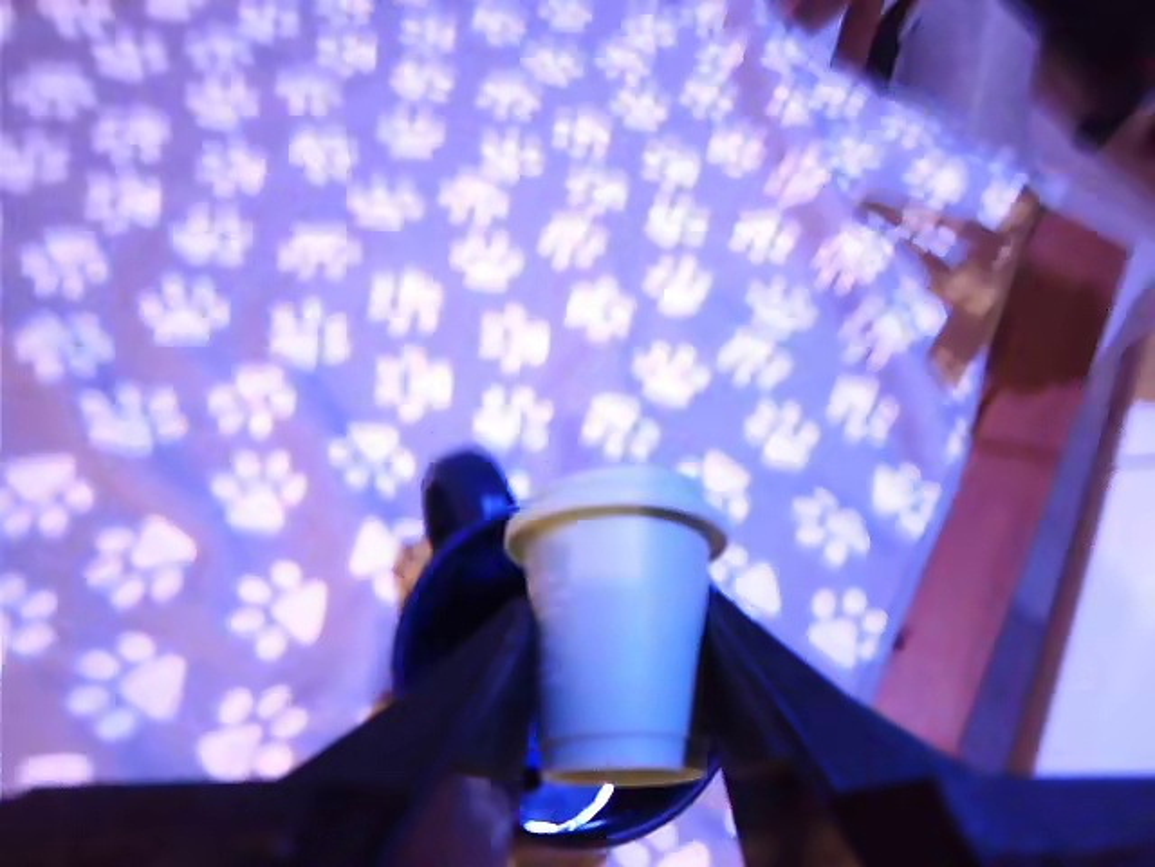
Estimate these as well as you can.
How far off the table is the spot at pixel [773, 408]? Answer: about 0.0 cm
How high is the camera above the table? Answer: about 27.8 cm
